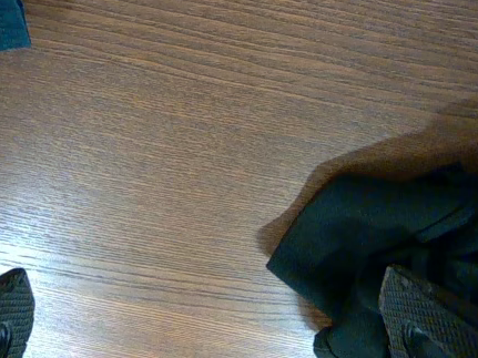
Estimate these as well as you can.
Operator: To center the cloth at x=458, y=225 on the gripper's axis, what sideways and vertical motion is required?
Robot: right by 13.7 centimeters, down by 4.6 centimeters
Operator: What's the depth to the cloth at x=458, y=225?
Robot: about 19.5 centimeters
